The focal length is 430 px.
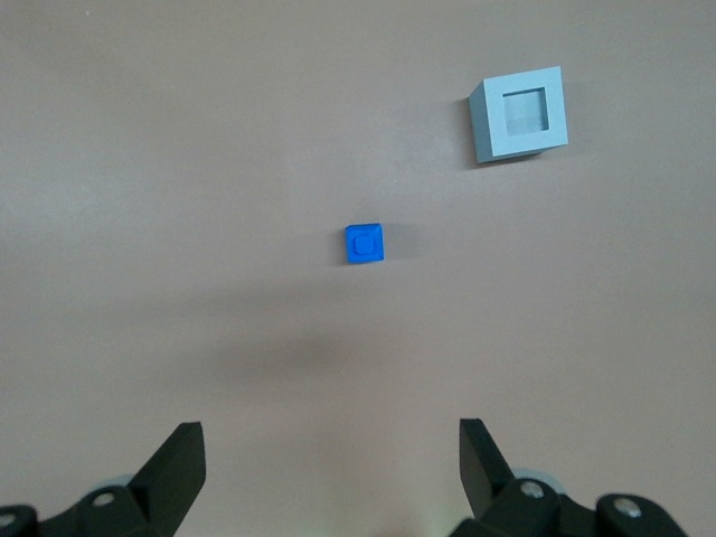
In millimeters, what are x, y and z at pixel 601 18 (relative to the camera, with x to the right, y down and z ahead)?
(316, -333, 566)

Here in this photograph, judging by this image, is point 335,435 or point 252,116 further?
point 335,435

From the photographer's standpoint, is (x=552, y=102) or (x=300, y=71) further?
(x=300, y=71)

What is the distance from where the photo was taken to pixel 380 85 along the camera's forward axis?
584mm

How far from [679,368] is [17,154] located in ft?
3.285

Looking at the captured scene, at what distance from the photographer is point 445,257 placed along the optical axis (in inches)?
24.05

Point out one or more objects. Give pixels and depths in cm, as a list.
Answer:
- blue block (365, 242): 53.7 cm

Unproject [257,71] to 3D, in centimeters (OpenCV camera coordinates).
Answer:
(-14.4, -27.1, 58.6)

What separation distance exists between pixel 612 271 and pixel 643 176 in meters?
0.137

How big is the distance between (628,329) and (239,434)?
59.3 centimetres

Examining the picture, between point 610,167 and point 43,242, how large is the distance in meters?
0.814

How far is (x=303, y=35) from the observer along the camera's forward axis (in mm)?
579

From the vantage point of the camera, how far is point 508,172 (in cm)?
59.3

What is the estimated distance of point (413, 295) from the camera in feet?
2.031

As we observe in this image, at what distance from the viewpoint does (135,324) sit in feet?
2.082

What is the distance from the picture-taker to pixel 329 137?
59.5 centimetres

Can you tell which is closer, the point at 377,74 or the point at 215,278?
the point at 377,74

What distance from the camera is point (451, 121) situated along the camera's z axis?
1.927ft
